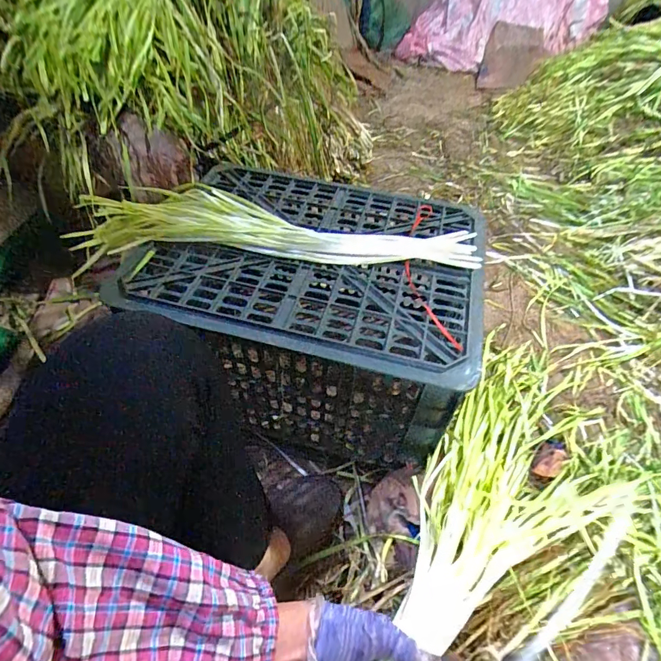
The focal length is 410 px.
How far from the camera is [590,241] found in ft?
3.683

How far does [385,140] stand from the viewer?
4.943 feet

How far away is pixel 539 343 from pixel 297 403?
598 mm

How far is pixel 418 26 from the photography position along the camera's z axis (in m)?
2.285

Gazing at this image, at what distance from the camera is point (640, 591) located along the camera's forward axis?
56.9cm

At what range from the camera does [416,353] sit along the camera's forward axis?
1.597 ft

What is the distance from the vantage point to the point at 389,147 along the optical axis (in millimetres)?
1508

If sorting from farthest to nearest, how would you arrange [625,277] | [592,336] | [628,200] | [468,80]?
[468,80] → [628,200] → [625,277] → [592,336]

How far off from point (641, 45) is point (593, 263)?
91.7cm

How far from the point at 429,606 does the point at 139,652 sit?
288mm

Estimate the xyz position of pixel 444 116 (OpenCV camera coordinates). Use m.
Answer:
(0.465, -0.877, 1.662)

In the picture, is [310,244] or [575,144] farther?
[575,144]

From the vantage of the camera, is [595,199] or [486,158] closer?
[595,199]

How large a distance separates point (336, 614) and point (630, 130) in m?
1.689

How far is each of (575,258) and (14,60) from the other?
4.088ft

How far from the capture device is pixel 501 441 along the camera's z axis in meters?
0.718

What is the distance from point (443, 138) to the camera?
154.0cm

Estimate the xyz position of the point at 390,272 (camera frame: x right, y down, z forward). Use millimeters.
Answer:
(85, -81, 570)

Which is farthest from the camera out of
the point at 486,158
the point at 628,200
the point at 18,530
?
the point at 486,158

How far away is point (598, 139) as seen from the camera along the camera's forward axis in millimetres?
1405

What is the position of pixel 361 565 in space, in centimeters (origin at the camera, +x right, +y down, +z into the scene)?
(4.5, 33.8, 58.3)

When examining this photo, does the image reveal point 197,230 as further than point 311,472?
No

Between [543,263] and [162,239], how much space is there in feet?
3.080
